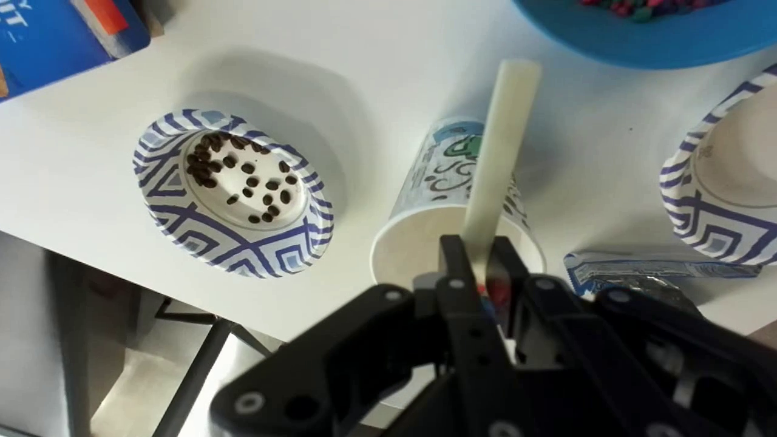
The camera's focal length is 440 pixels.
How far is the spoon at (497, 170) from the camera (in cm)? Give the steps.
True size ≈ 1.2 cm
Edges: (476, 165), (512, 175)
Size in pixels = √((512 - 476)² + (175 - 165)²) = 37 px
Distance = focal length · true size / size in pixels = 440 · 1.2 / 37 = 14.3 cm
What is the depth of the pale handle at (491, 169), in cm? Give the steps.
True size ≈ 1.2 cm
Edges: (476, 166), (511, 175)
Size in pixels = √((511 - 476)² + (175 - 166)²) = 36 px
Distance = focal length · true size / size in pixels = 440 · 1.2 / 36 = 14.7 cm
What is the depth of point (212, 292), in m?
0.459
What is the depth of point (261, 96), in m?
0.304
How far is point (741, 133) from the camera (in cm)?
27.1
